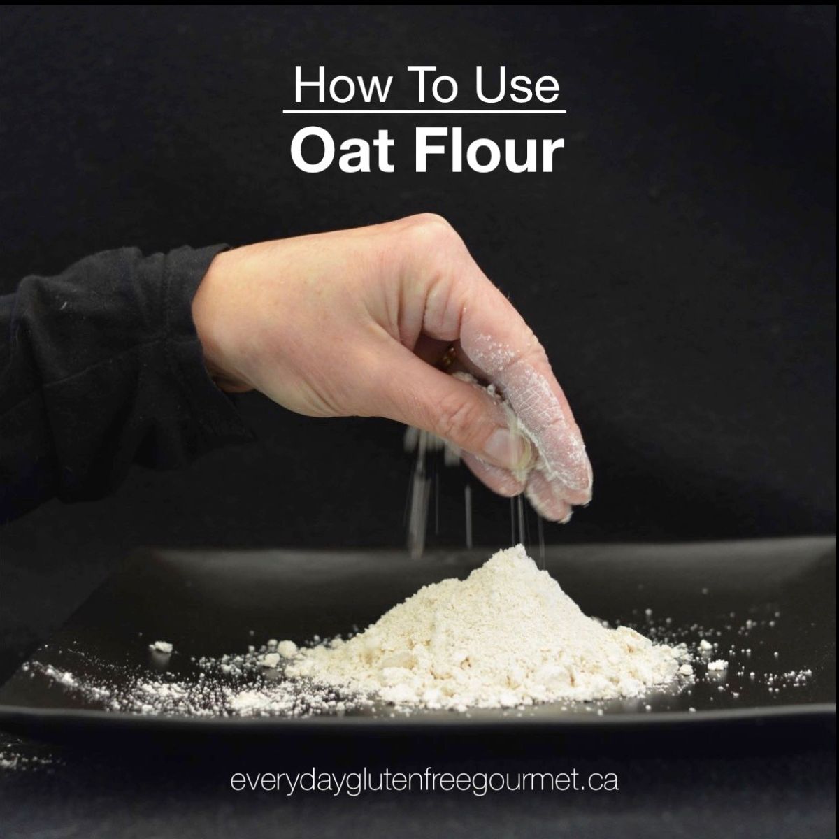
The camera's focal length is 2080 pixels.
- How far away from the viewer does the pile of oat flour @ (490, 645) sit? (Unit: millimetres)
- 854 mm, roughly.
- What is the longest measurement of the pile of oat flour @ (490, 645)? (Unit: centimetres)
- It's 16.0 cm long.
